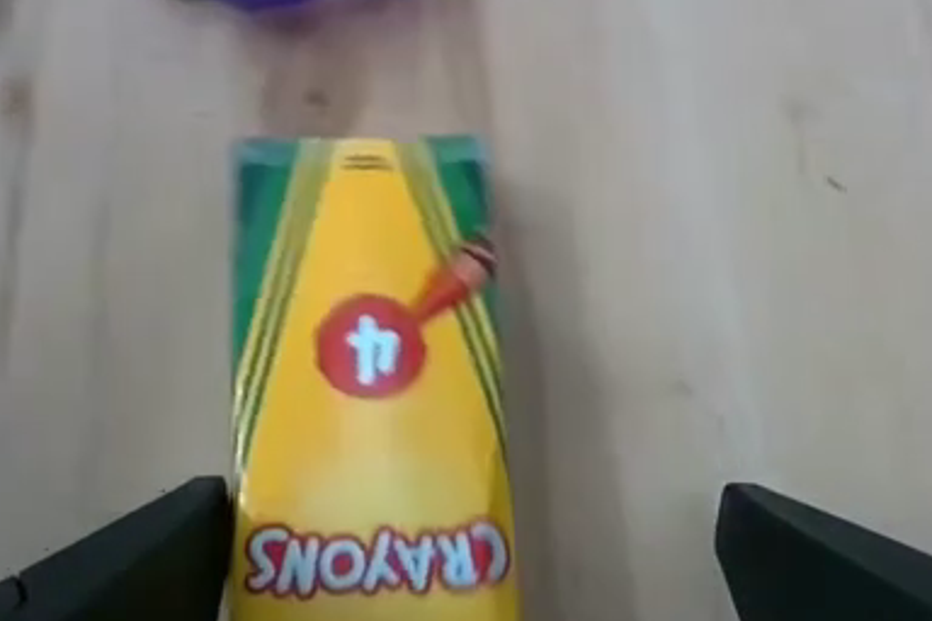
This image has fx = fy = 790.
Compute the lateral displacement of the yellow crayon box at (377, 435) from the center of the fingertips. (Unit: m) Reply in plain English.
The lateral shift required before the jaws line up with the yellow crayon box is 0.013m left.
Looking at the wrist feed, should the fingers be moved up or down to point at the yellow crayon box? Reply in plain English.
From the wrist cam's viewpoint, getting the tool on the yellow crayon box means going up.
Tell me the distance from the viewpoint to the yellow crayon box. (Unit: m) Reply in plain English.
Looking through the camera, the yellow crayon box is about 0.100m away.
